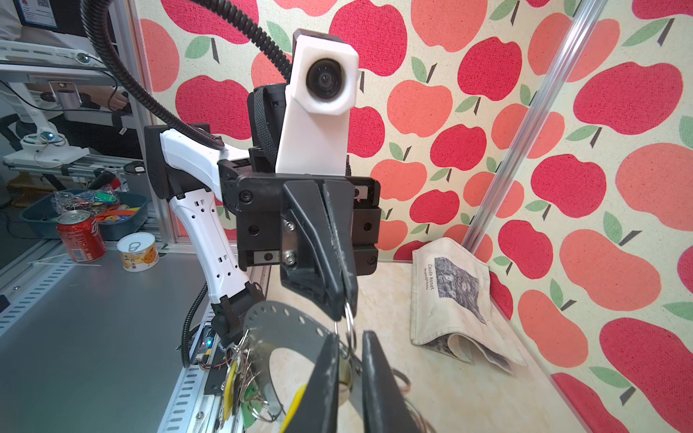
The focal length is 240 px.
Prompt: Looking at this photo, is the surface at column 213, row 36 or the surface at column 444, row 163 farther from where the picture was taken? Reply in plain English.
Response: That's the surface at column 444, row 163.

Prompt: Relative to the surface at column 281, row 34, how far back does the surface at column 570, row 141 sit? Reply in plain English.
Response: Something like 101 mm.

Prompt: Estimate depth: the surface at column 593, row 121. Reply in plain English.
Response: About 592 mm.

Prompt: How far is the surface at column 505, row 380 from me, looking through this camera? Reply in plain English.
Response: The surface at column 505, row 380 sits about 579 mm away.

Prompt: In the actual world, the surface at column 584, row 331 is how far from the surface at column 593, row 121? Reply in plain English.
Response: ~476 mm

Prompt: Not the pixel distance, the real one: how far is the surface at column 444, row 163 from the surface at column 213, row 36? Reply in plain English.
Response: Somewhere around 675 mm.

